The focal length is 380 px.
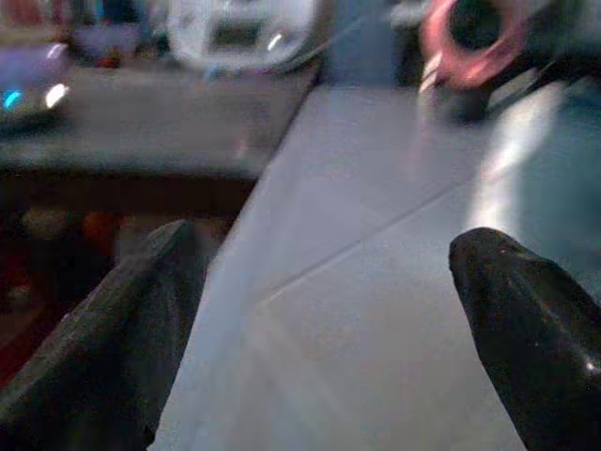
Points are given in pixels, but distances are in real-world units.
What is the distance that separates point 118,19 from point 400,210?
40.49 inches

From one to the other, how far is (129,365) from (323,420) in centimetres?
8.6

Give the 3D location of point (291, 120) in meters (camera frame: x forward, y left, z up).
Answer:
(0.484, 0.011, 0.127)

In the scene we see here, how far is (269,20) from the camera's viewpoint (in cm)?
69.9

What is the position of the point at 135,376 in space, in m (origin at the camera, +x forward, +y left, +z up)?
(0.065, 0.028, -0.027)

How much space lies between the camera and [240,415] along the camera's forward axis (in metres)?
0.13

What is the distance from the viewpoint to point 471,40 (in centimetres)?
52.9

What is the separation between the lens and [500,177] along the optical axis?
0.951 ft

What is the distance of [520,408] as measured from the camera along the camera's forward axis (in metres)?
0.07

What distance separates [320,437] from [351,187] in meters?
0.20

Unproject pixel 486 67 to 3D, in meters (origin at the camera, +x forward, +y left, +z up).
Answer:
(0.542, -0.268, 0.220)

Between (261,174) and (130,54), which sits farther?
(130,54)

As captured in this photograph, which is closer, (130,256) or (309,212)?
(130,256)

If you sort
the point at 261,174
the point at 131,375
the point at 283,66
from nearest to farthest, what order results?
the point at 131,375 → the point at 261,174 → the point at 283,66

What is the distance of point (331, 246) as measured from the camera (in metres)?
0.22

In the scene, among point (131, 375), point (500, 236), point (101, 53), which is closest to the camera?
point (131, 375)

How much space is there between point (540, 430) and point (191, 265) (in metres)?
0.08

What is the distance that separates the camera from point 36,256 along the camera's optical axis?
850 millimetres

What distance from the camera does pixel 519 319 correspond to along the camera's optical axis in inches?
2.81

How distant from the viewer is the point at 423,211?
24.9 centimetres

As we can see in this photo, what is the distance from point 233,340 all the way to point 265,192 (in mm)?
153

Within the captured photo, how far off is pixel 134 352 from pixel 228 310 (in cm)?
11.8
